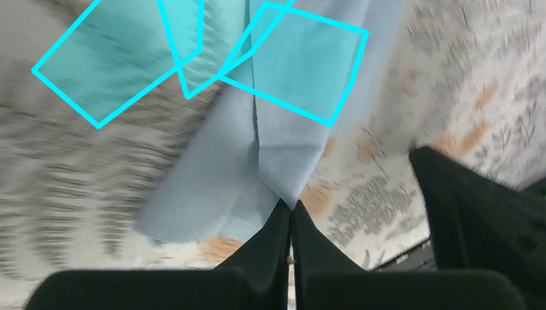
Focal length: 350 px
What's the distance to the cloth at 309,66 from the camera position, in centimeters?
Looks like 13.0 cm.

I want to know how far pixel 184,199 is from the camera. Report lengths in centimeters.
14.0 cm.

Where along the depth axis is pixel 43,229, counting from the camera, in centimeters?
Approximately 11.9 cm.

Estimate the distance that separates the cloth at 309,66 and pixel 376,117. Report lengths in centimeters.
About 6.3 cm.

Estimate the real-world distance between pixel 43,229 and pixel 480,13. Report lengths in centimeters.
Just about 21.1 cm.

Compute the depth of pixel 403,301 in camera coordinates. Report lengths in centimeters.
About 3.1 cm from the camera.

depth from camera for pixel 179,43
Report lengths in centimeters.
Estimated at 10.7 cm.

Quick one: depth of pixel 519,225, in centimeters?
Somewhere near 15.8 cm.

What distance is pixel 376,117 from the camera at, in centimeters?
Approximately 17.6 cm.

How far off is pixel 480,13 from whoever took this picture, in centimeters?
Looks like 17.2 cm.

